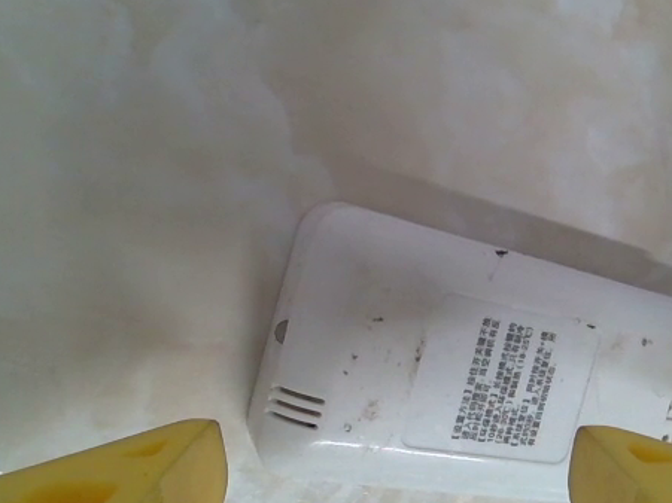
- Sweeping across the picture rightward, which of the remote seen at [359, 338] or the label seen at [504, 387] gets touched last?
- The label
- In the camera's image, would moving the remote seen at [359, 338] straight to the left head it toward the label seen at [504, 387]?
- No
